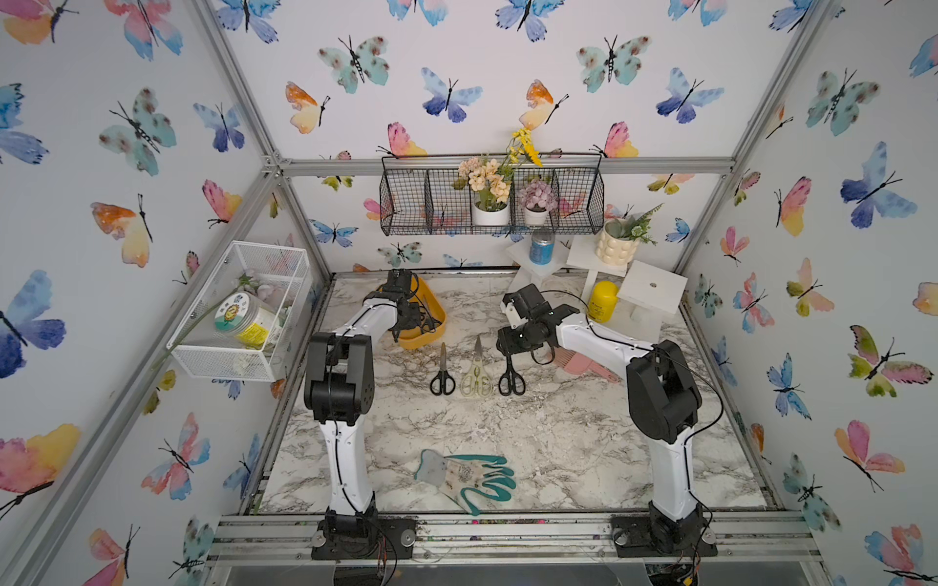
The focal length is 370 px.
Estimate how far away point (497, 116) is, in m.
0.90
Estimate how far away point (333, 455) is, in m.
0.60
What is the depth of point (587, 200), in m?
1.02
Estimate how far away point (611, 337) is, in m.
0.62
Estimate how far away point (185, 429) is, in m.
0.70
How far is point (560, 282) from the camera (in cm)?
120.0
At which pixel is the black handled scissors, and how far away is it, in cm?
(444, 382), 98.3 cm
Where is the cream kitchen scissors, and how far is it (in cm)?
(477, 379), 98.3 cm
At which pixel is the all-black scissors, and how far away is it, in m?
(509, 382), 0.983 m
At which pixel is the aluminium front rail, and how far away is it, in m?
(237, 538), 0.765 m
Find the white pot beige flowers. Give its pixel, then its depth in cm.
(491, 180), 82.1 cm
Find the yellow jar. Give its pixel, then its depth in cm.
(602, 306), 103.7 cm
